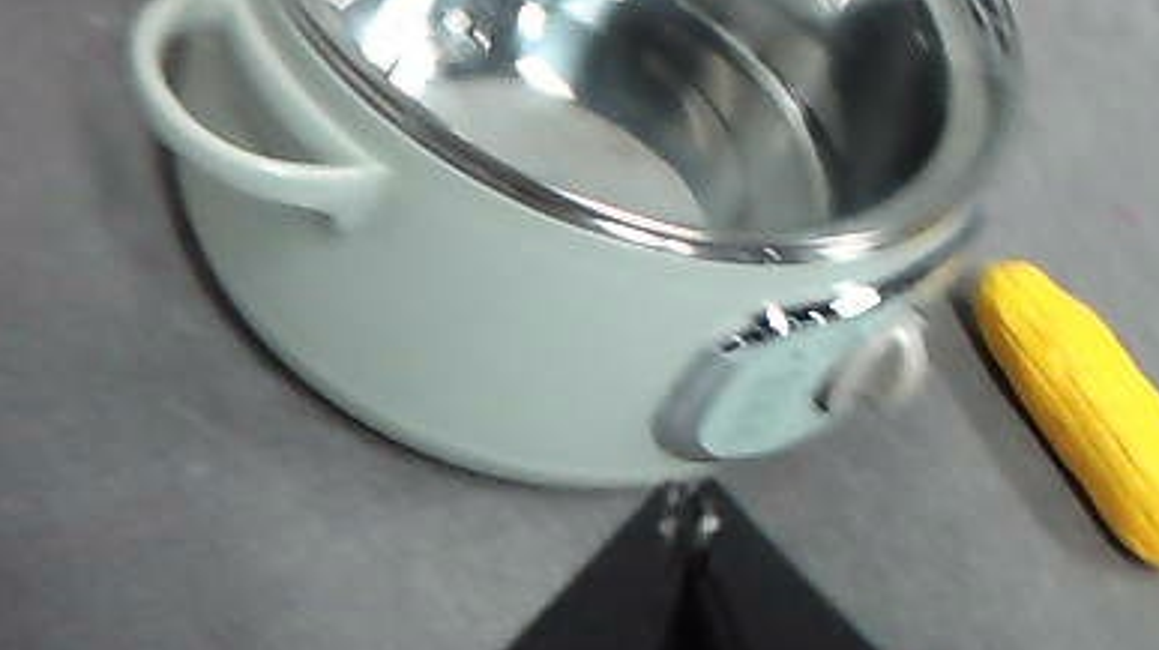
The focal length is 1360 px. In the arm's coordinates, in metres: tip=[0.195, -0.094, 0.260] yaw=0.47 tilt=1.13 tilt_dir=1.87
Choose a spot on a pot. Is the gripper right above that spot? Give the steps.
Pot: at (489, 345)
Going straight down, the gripper lands: below the picture
Error right in the picture ≈ 0.005 m
Error up in the picture ≈ 0.150 m
Picture right, in the arm's axes = (cos(yaw), sin(yaw)) = (cos(0.47), sin(0.47)) = (0.892, 0.453)
Picture up, in the arm's axes = (-sin(yaw), cos(yaw)) = (-0.453, 0.892)
Move = error right · picture right + error up · picture up = 0.005 · (0.892, 0.453) + 0.150 · (-0.453, 0.892) = (-0.063, 0.136) m
Target = tip + move = (0.195, -0.094) + (-0.063, 0.136) = (0.132, 0.042) m
Length of the move = √((-0.063)² + 0.136²) = 0.150 m
Lined up (within 0.02 m)? 0.150 ≥ 0.02, so no
